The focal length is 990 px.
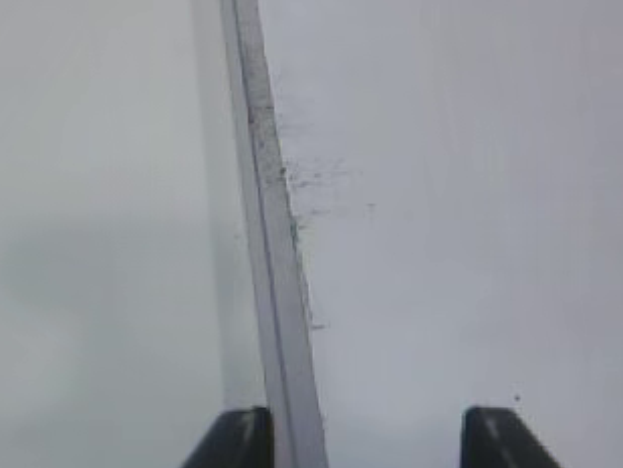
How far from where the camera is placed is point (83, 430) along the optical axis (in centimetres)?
34.9

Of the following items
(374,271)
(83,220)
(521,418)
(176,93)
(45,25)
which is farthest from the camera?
(45,25)

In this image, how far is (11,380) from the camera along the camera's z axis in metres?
0.365

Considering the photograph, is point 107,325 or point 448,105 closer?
point 107,325

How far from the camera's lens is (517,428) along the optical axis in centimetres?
10.7

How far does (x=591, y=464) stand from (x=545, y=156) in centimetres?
13.4

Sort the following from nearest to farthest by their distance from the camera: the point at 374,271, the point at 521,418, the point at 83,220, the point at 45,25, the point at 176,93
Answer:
the point at 521,418, the point at 374,271, the point at 83,220, the point at 176,93, the point at 45,25

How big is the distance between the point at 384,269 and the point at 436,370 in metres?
0.047

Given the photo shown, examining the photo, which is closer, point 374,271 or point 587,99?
point 374,271

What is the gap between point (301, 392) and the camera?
0.342 meters

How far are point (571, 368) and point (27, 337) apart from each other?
19.9 centimetres

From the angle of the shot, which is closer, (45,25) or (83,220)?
(83,220)

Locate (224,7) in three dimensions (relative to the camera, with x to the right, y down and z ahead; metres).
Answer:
(-0.042, -0.110, 0.482)

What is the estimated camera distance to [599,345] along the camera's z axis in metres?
0.341

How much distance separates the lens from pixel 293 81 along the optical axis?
440 millimetres

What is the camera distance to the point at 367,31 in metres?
0.456

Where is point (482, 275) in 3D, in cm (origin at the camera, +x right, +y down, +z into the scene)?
(6.3, 1.5, 36.5)

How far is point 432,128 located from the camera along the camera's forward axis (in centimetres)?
41.4

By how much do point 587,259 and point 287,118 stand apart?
0.142m

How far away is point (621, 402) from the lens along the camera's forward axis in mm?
327

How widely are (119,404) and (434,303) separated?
0.386 ft

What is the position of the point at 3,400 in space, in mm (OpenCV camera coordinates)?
(-110, 59, 360)

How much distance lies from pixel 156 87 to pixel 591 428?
0.248m
